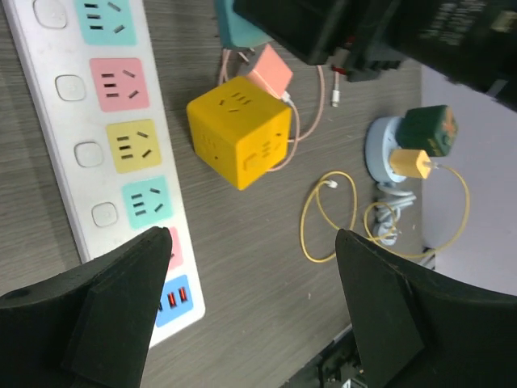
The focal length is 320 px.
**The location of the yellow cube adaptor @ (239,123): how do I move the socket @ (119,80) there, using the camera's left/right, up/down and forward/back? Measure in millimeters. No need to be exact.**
right: 80mm, then down: 25mm, then forward: 20mm

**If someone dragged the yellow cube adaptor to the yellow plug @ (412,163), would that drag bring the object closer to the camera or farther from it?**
farther

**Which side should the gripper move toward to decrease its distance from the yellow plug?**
right

